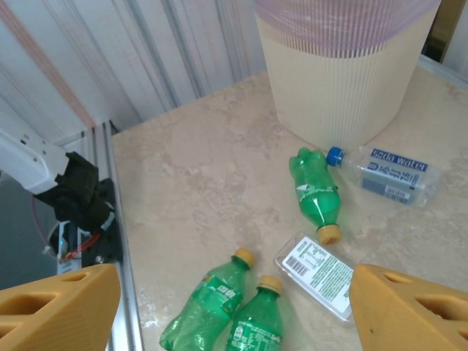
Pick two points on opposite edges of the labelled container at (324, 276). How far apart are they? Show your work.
True span ≈ 6.1 cm
Opposite edges: (310, 295), (338, 257)
Apparent span = √((338 − 310)² + (295 − 257)²) = 47 px
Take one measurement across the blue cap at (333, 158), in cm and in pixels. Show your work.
True span ≈ 3.3 cm
Opposite edges: (331, 165), (338, 147)
Apparent span = √((338 − 331)² + (165 − 147)²) = 19 px
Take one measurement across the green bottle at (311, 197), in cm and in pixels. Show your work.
True span ≈ 5.7 cm
Opposite edges: (298, 201), (337, 190)
Apparent span = √((337 − 298)² + (201 − 190)²) = 41 px
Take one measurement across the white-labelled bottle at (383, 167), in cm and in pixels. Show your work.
True span ≈ 6.5 cm
Opposite edges: (375, 192), (389, 152)
Apparent span = √((389 − 375)² + (192 − 152)²) = 42 px
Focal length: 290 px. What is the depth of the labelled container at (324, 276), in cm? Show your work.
Distance = focal length × true span / apparent span = 290 × 6.1 / 47 = 37.6 cm
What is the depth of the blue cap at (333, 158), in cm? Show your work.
Distance = focal length × true span / apparent span = 290 × 3.3 / 19 = 50.4 cm
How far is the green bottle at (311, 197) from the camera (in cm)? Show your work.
Distance = focal length × true span / apparent span = 290 × 5.7 / 41 = 40.3 cm
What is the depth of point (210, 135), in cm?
63.7
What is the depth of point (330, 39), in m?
0.353
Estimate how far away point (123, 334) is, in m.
0.409
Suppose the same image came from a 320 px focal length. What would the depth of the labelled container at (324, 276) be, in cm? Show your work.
Distance = focal length × true span / apparent span = 320 × 6.1 / 47 = 41.5 cm
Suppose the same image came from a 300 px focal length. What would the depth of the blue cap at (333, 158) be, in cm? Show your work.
Distance = focal length × true span / apparent span = 300 × 3.3 / 19 = 52.1 cm
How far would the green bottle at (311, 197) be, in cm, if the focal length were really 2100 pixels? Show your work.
Distance = focal length × true span / apparent span = 2100 × 5.7 / 41 = 292.0 cm
